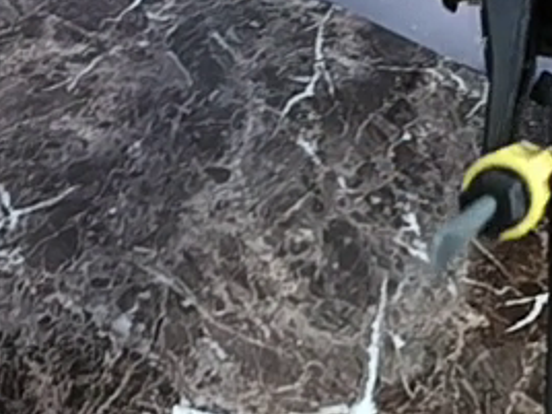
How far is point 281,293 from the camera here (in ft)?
1.31

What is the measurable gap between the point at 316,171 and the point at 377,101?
118 millimetres

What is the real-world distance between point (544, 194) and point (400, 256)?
0.990 ft

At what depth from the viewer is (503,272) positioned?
0.47m

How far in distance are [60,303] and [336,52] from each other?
34.9 centimetres

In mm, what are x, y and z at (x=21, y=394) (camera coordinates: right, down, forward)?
(-121, 86, 310)

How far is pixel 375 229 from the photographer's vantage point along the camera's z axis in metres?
0.46

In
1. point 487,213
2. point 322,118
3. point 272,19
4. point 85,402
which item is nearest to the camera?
point 487,213

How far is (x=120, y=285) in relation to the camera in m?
0.37

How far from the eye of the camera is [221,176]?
1.483 ft

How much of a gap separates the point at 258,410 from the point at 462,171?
0.28 m

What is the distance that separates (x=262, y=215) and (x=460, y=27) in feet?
1.27

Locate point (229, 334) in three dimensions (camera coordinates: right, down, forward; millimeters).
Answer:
(-25, 67, 371)

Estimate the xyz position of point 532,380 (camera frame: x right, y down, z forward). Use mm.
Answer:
(157, 109, 409)

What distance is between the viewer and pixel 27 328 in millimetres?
334

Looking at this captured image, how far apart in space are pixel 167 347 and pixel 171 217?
0.291 ft

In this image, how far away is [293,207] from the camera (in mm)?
452

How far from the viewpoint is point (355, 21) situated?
65.2cm

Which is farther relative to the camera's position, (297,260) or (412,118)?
(412,118)

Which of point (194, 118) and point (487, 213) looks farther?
point (194, 118)

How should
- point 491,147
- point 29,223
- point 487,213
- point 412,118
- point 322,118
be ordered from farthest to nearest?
1. point 412,118
2. point 322,118
3. point 29,223
4. point 491,147
5. point 487,213

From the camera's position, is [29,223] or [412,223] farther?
[412,223]

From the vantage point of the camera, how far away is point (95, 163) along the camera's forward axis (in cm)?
42.3
